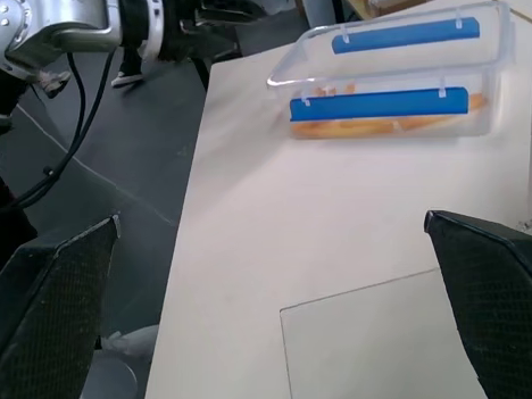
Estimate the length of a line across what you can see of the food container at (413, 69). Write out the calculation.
Real span ≈ 19.2 cm
Endpoints: (273, 71), (500, 69)
Apparent span = √((500 - 273)² + (71 - 69)²) = 227 px
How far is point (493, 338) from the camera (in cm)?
7.6
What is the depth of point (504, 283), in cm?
7.3
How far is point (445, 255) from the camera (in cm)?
9.3
